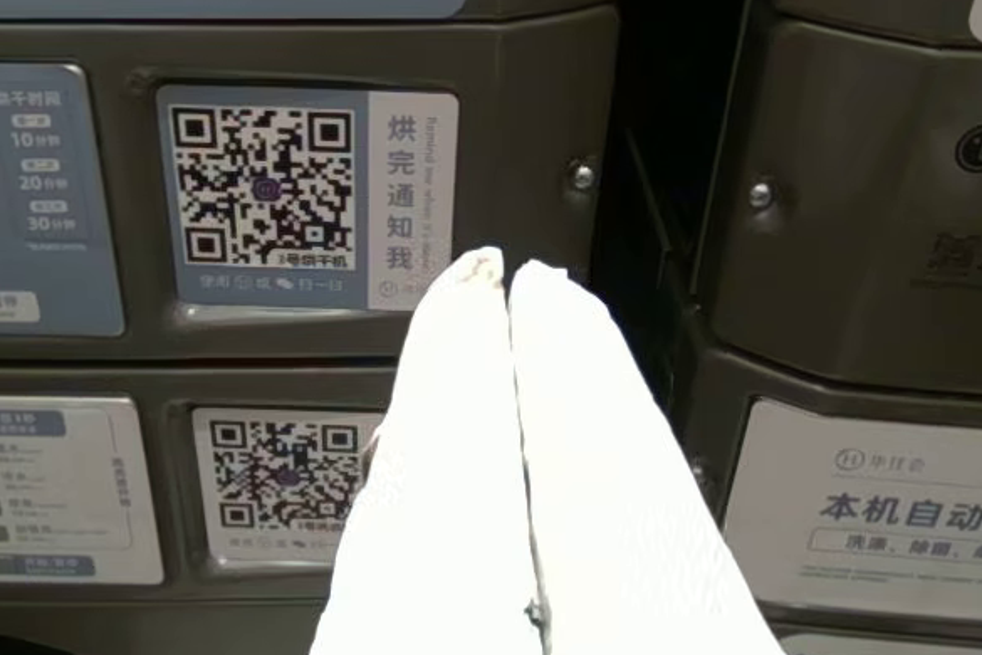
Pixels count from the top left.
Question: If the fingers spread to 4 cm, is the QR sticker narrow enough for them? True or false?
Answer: false

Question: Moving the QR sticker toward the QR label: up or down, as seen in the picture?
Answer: down

